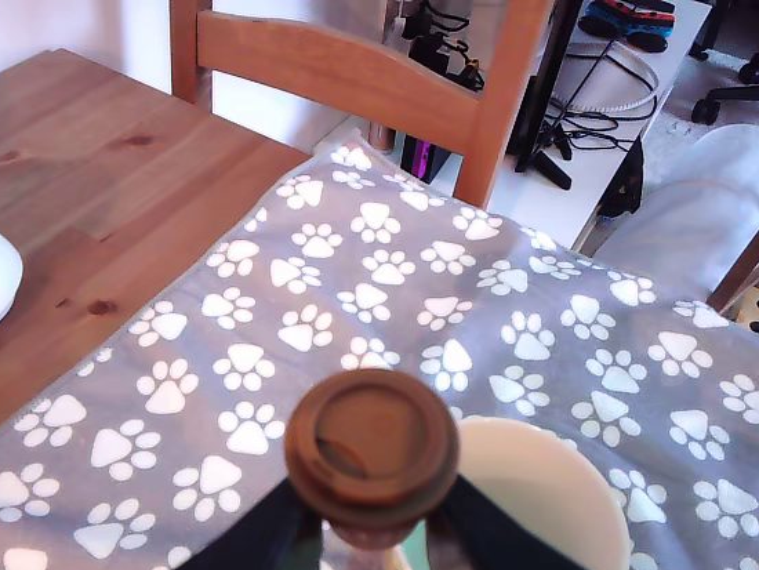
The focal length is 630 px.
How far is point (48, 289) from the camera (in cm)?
37.3
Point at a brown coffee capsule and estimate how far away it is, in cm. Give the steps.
Pixel: (373, 449)
Endpoints: (311, 389), (432, 510)
Size in pixels = √((432 - 311)² + (510 - 389)²) = 171 px
Actual size ≈ 2.7 cm
Depth = focal length · actual size / size in pixels = 630 · 2.7 / 171 = 9.9 cm
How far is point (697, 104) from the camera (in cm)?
193.2
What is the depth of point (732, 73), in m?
2.113
